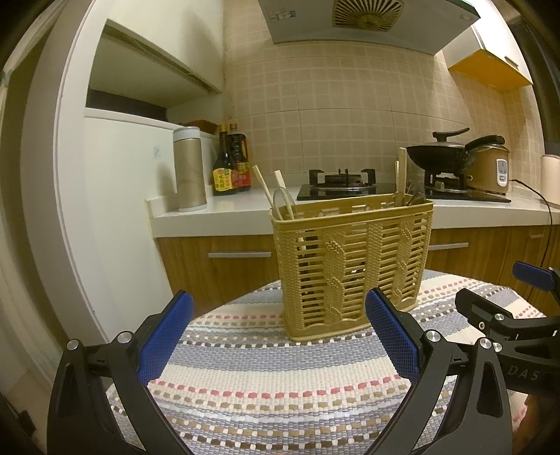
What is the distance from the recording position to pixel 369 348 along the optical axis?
0.20 meters

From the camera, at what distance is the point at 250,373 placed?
18.9 centimetres

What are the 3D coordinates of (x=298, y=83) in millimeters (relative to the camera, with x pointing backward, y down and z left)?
(-831, -692, -89)

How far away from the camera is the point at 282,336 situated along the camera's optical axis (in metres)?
0.24

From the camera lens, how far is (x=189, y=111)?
90.4 centimetres

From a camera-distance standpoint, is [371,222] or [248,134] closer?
[371,222]

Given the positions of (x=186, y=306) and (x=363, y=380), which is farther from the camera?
(x=363, y=380)

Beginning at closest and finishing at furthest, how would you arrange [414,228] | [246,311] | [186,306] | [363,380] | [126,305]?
[186,306]
[363,380]
[414,228]
[246,311]
[126,305]

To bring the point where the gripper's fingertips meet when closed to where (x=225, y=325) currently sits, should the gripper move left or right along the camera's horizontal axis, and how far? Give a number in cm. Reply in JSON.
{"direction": "left", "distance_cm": 7.4}

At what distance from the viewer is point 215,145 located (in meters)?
0.83

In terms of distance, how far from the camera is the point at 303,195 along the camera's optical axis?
0.53 m

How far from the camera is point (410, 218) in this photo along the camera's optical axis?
0.647ft

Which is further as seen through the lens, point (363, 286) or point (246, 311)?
point (246, 311)

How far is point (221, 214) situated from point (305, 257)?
0.28m

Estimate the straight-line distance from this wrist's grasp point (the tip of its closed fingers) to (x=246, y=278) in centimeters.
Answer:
35.6

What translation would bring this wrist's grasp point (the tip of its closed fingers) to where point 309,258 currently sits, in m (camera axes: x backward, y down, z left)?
(-0.067, -0.011, -0.027)

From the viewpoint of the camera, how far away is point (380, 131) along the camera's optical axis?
0.84 meters

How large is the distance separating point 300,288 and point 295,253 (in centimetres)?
4.0

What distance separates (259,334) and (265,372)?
0.06 metres

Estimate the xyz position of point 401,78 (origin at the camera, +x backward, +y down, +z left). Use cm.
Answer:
(-73.7, -76.5, -60.8)

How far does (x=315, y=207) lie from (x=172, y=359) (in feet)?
0.84

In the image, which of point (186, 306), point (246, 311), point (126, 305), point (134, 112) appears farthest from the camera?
point (134, 112)

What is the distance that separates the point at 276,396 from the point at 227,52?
1301 mm

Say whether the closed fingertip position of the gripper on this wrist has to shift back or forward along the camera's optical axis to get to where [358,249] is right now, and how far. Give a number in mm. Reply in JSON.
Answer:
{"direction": "forward", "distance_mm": 67}

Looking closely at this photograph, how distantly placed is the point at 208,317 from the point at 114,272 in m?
0.24

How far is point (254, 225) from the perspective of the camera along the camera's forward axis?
0.42 meters

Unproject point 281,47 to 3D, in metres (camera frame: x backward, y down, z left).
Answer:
(-0.776, -0.919, -0.009)
